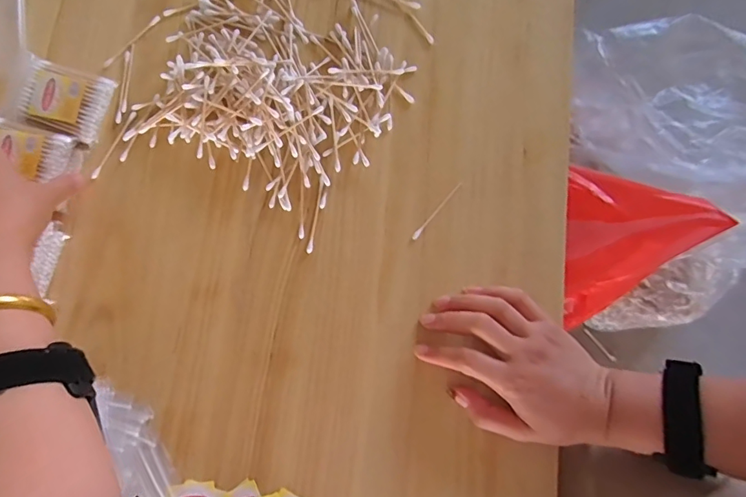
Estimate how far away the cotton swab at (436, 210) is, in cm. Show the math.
Endpoints: (460, 181), (411, 241)
Physical size ~ 7.0 cm
Size in pixels = sqrt((460 - 411)**2 + (241 - 181)**2) = 77 px
Focal length ~ 470 px
Depth = focal length * physical size / size in pixels = 470 * 7.0 / 77 = 42.7 cm
